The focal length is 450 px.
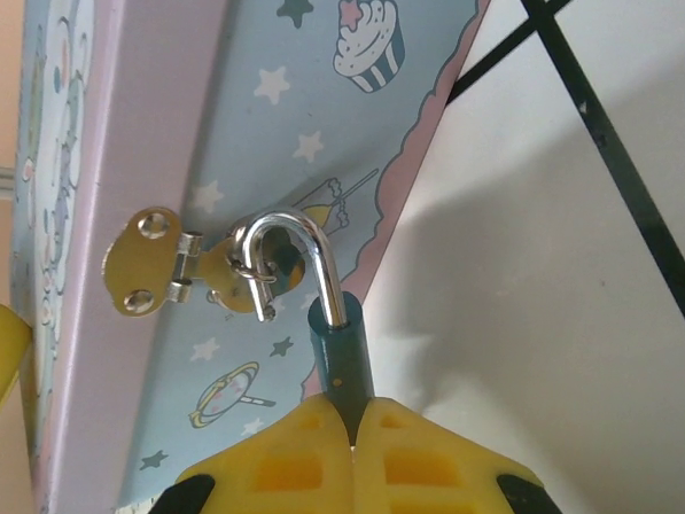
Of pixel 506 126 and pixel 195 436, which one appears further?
pixel 195 436

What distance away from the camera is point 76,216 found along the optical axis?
0.085 m

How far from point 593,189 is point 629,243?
0.039 ft

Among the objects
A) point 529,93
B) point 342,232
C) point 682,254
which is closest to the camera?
point 682,254

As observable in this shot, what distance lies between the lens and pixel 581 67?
0.087 meters

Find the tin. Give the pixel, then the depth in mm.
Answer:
[321,106], 94 mm

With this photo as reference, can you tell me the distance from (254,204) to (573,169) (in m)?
0.064

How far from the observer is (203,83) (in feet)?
0.255

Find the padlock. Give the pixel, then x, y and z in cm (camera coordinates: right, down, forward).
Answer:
[339,364], at (-0.1, 2.2, 9.1)

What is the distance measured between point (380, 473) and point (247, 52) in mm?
72

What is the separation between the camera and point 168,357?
3.89 inches

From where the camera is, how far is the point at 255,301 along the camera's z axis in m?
0.097

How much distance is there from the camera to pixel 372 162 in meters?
0.109

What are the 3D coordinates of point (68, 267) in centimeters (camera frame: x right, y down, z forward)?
(-5.4, 0.2, 8.8)

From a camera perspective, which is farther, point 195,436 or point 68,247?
point 195,436

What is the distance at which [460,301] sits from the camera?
0.107 m

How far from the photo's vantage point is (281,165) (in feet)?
0.314

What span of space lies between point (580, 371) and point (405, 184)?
0.060 metres

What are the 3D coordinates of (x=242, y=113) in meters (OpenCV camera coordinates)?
(-0.019, -0.027, 0.085)
